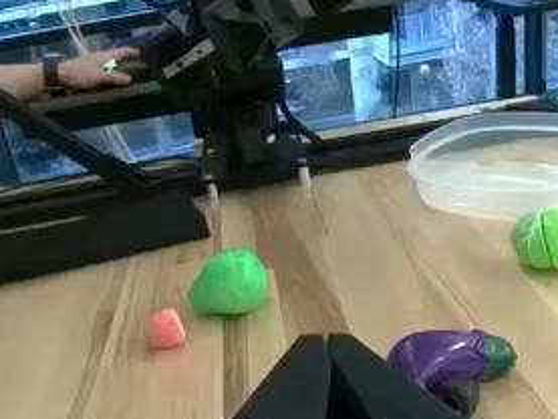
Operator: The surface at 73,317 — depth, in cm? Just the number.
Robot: 52.9
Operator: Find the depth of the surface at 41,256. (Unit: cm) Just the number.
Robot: 61.9
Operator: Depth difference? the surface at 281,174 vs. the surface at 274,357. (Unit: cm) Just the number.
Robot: 32.8
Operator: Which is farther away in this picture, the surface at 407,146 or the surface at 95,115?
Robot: surface at 95,115
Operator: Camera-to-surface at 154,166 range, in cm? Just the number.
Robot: 83.7
